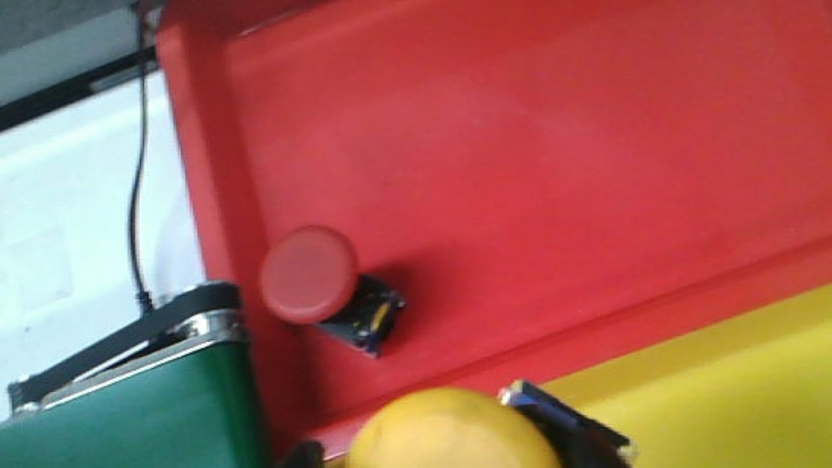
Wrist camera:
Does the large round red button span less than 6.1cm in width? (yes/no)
yes

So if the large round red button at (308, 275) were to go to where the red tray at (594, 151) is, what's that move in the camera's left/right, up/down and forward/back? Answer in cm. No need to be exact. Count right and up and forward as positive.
[12, 6, 8]

